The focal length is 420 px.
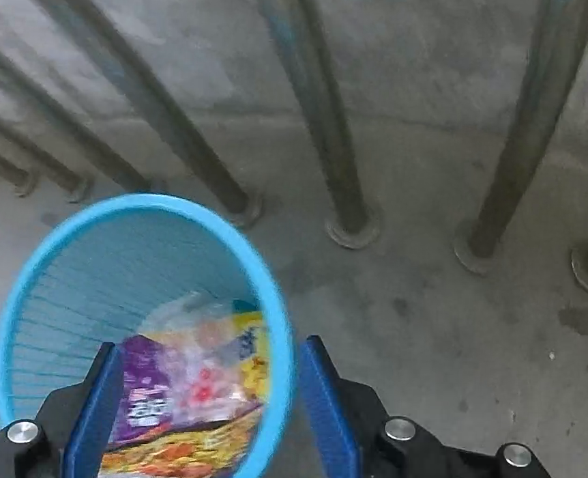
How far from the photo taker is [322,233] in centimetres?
48.4

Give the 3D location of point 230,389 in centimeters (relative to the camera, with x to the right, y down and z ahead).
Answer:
(-5.0, 12.7, 33.5)

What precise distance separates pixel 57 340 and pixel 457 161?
47.7cm

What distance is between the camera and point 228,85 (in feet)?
1.619

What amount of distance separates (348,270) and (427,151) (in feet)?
0.580

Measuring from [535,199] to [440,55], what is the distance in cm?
20.0

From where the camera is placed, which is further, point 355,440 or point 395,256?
point 395,256

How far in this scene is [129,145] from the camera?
611 millimetres

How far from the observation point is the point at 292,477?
392 mm

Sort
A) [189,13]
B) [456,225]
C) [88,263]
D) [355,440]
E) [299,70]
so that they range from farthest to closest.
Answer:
[456,225], [189,13], [88,263], [299,70], [355,440]

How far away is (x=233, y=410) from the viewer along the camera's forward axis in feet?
1.064

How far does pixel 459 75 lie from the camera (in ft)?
1.352

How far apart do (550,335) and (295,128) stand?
0.404 meters

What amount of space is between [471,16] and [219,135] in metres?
0.373

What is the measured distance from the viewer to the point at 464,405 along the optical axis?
38.4 cm

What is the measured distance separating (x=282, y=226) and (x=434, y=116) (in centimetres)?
23.3

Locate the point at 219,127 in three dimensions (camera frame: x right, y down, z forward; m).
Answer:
(-0.102, -0.159, 0.575)

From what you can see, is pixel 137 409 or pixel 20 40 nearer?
pixel 137 409

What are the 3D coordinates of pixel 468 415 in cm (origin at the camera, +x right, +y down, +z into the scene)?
(18.8, 17.6, 37.9)

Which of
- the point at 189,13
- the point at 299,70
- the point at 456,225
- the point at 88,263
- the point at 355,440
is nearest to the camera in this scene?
the point at 355,440

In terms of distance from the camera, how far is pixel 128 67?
276 millimetres

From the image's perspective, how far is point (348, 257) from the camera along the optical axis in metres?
0.467

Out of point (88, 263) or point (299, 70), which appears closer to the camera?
point (299, 70)
